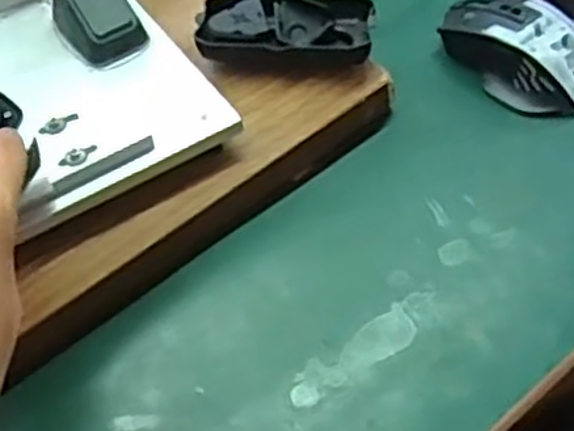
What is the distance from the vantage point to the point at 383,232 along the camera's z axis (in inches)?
19.34

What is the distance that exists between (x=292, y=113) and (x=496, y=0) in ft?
0.542

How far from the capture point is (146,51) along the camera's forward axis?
0.523 m

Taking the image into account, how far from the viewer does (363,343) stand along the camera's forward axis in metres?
0.445

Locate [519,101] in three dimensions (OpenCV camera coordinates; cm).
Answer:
(14.6, -7.2, 54.1)

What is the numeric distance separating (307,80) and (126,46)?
11.4 cm

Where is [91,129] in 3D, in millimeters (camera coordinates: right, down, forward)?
(-109, -48, 471)

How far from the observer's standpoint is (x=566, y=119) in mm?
535

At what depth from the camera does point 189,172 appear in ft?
1.612

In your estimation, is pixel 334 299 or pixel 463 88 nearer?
pixel 334 299

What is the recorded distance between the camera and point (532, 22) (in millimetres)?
536

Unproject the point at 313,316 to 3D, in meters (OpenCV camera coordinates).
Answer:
(0.014, 0.053, 0.458)

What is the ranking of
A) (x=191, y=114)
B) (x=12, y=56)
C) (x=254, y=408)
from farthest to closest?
(x=12, y=56) → (x=191, y=114) → (x=254, y=408)

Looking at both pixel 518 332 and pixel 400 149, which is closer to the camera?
pixel 518 332

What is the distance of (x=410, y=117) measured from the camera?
54.5cm

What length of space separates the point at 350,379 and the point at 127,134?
178mm

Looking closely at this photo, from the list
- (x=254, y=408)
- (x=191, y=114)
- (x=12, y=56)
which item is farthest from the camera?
(x=12, y=56)

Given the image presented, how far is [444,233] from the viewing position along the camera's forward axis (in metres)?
0.488

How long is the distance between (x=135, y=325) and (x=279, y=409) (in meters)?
0.093

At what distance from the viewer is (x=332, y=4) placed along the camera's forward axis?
1.766ft

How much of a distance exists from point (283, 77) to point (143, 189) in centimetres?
11.8

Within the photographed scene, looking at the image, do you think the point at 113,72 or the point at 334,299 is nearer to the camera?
the point at 334,299

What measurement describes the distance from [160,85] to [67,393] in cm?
18.0
